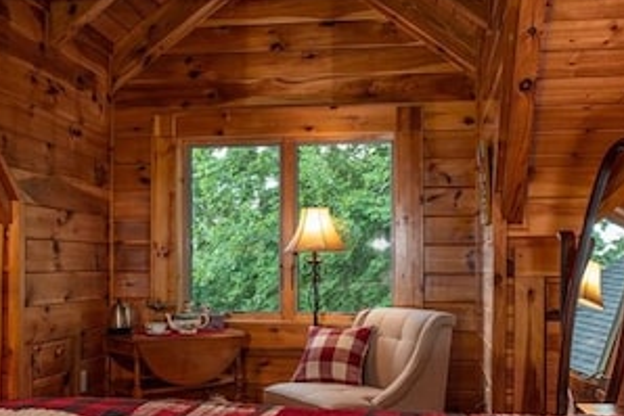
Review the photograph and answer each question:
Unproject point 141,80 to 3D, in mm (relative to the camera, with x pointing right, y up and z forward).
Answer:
(-1143, 844, 4586)

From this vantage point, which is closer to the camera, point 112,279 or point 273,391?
point 273,391

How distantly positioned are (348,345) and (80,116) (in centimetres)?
218

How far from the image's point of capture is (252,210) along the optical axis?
4.52m

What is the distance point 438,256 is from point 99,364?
88.1 inches

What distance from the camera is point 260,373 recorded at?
14.1ft

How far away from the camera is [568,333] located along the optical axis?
2.71 m

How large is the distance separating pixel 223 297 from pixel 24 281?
4.60 ft

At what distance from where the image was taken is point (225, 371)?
161 inches

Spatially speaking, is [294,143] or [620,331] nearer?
[620,331]

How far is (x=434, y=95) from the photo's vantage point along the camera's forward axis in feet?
14.1

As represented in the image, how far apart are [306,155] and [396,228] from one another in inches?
30.3

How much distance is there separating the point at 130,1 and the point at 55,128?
99 centimetres

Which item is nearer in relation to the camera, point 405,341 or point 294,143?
point 405,341

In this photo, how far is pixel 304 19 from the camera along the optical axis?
14.5ft

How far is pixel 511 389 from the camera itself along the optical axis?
3.47 m

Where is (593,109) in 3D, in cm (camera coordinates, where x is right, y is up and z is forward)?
(131, 45, 323)

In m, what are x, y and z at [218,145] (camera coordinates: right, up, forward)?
(-0.63, 0.41, 4.57)

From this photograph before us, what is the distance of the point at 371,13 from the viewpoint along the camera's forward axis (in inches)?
172

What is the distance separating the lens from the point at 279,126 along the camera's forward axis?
442 centimetres

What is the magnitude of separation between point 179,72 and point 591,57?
8.56 ft
